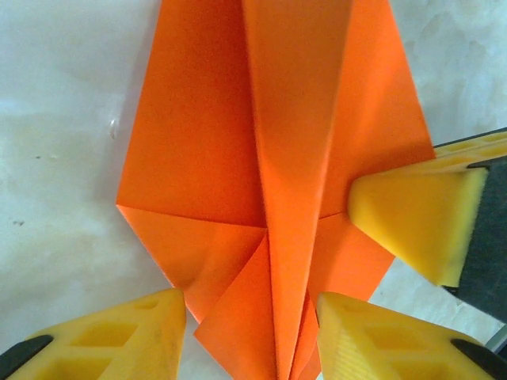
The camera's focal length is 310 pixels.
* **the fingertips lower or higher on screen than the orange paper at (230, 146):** lower
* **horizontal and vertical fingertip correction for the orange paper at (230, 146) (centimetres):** 1 to the left, 4 up
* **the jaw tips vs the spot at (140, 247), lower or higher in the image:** lower
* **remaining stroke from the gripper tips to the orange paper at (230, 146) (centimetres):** 2
